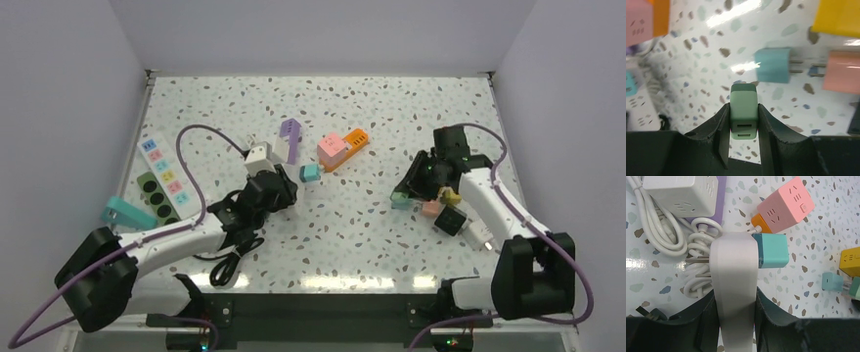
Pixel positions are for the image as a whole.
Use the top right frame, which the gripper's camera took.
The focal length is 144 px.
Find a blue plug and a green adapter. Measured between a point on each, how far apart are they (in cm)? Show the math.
Blue plug: at (772, 65), depth: about 17.5 cm
Green adapter: at (743, 109), depth: about 12.3 cm
Difference across the image: about 5.8 cm
Depth difference = 17.5 - 12.3 = 5.2 cm
Distance = sqrt(difference across the image^2 + depth difference^2) = sqrt(5.8^2 + 5.2^2) = 7.8 cm
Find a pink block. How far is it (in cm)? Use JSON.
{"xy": [841, 71], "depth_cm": 14.4}
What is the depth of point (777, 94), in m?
0.226
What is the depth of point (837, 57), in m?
0.144
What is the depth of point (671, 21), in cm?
24.3
